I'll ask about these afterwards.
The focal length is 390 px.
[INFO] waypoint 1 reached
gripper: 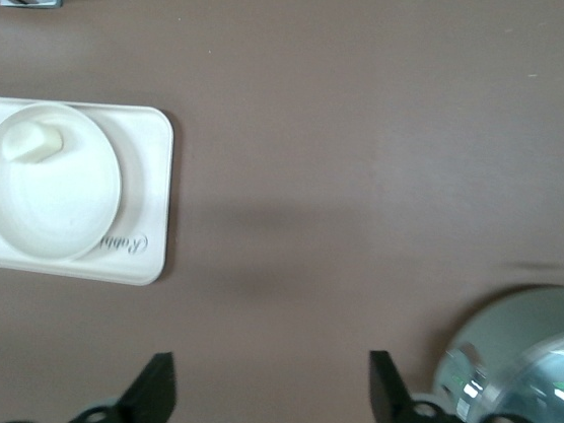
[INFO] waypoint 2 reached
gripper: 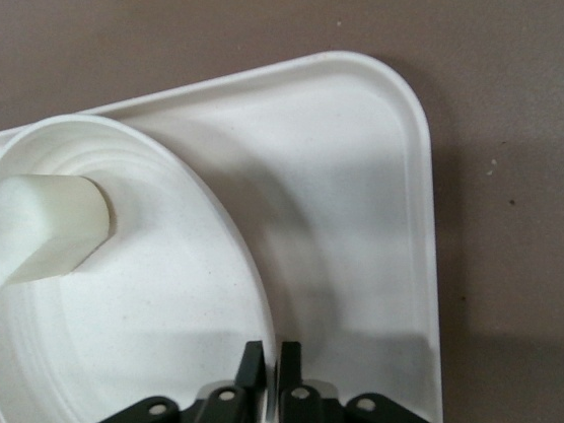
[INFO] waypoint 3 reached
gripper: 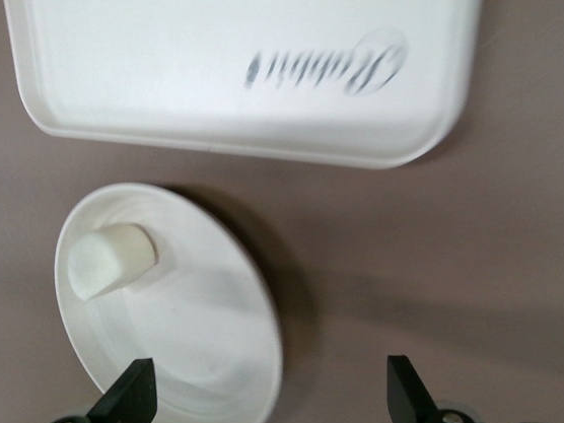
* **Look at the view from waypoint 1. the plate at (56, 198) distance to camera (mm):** 522
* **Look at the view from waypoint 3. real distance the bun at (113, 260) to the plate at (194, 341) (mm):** 82
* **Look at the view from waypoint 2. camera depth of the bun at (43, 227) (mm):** 171
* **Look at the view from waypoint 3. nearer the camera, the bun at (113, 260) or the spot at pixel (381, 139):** spot at pixel (381, 139)
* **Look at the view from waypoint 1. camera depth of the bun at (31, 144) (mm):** 482
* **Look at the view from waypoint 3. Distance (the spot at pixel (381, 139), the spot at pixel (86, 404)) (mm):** 368
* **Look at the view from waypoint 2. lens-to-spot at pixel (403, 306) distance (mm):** 137
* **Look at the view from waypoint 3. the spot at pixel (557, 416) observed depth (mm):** 191
